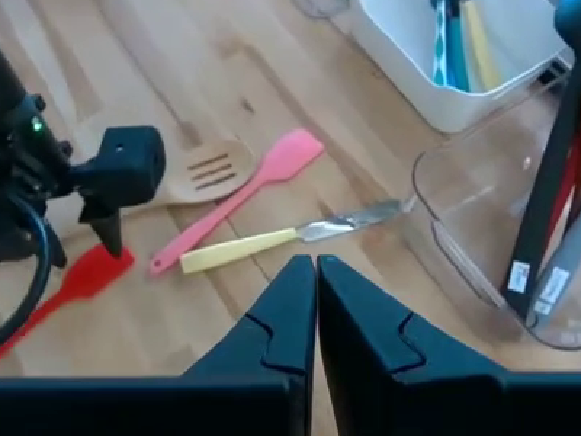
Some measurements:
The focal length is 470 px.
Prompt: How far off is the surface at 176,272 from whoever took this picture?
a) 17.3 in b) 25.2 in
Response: a)

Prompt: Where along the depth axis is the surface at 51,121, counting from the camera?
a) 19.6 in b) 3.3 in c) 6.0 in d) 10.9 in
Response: a)

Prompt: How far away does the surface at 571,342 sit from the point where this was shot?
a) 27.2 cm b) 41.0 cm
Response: b)

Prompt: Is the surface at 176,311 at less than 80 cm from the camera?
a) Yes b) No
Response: a)

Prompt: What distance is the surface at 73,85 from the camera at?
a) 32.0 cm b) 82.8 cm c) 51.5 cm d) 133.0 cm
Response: c)

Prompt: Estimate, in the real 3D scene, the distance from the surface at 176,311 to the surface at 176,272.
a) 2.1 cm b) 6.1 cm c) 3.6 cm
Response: c)

